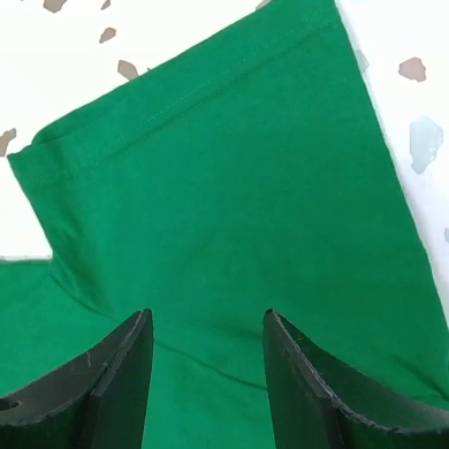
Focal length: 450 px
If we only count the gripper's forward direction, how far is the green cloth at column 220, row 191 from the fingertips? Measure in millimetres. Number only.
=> 81
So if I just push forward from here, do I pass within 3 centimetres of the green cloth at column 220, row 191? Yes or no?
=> yes
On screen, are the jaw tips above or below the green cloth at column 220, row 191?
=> below
